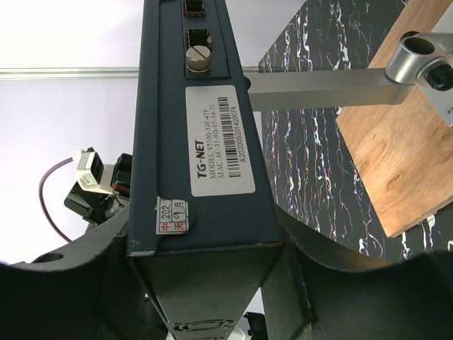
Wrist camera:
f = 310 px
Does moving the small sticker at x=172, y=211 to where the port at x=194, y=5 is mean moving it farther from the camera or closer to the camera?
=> farther
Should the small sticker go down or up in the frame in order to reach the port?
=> up
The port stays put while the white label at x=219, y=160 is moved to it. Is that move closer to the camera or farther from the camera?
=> farther
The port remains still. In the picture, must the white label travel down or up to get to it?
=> up
